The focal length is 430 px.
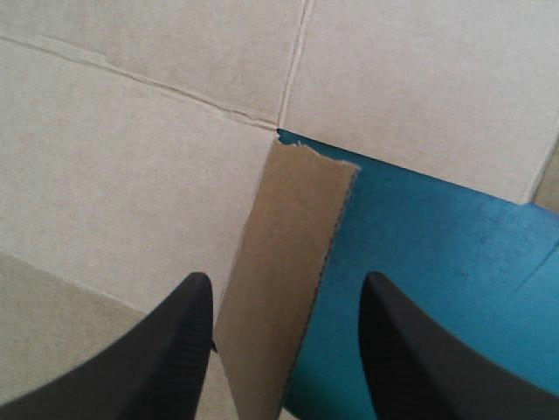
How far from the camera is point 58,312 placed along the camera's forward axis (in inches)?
9.70

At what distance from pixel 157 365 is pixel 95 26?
17.4 cm

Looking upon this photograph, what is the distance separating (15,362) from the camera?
267 mm

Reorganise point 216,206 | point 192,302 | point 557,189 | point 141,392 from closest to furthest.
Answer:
point 141,392 → point 192,302 → point 557,189 → point 216,206

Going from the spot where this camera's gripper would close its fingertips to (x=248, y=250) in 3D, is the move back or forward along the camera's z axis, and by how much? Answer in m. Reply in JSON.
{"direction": "forward", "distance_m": 0.064}

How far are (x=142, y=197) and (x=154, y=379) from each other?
0.493 feet

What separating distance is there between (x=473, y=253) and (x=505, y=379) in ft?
0.37

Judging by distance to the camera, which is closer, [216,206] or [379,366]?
[379,366]

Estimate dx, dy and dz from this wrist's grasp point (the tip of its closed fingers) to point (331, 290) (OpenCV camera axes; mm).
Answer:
(23, 14, 75)

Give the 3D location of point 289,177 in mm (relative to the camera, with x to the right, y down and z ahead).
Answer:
(4, -4, 155)

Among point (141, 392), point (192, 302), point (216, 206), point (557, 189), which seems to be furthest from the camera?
point (216, 206)

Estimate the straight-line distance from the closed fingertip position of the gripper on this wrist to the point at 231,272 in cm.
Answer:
8.8

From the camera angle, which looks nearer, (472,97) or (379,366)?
(379,366)

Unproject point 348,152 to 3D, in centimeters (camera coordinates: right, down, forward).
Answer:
(2.9, -1.6, 18.2)

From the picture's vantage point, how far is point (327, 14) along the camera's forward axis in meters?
0.17

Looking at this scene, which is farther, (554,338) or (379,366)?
(554,338)

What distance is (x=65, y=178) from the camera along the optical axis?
22.3 centimetres

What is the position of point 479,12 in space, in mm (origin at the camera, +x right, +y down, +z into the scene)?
(72, -64, 157)

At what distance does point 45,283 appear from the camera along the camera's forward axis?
0.24 meters

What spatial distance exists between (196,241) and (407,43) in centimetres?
12.9

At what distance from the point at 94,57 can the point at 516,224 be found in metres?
0.20

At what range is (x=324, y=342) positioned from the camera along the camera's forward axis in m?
0.20

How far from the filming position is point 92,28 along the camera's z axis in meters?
0.20

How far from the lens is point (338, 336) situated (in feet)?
0.66

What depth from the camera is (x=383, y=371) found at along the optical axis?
0.10 metres

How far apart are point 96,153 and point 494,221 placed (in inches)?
7.20

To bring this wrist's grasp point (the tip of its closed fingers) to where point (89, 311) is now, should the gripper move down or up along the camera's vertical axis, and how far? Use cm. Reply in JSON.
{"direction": "down", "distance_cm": 3.5}
